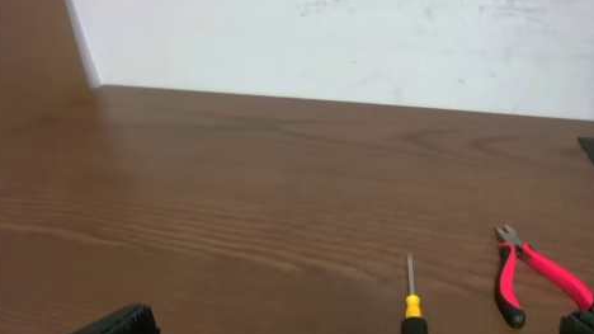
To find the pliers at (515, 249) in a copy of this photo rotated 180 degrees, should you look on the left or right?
left

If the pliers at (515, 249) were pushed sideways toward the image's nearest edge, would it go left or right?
right

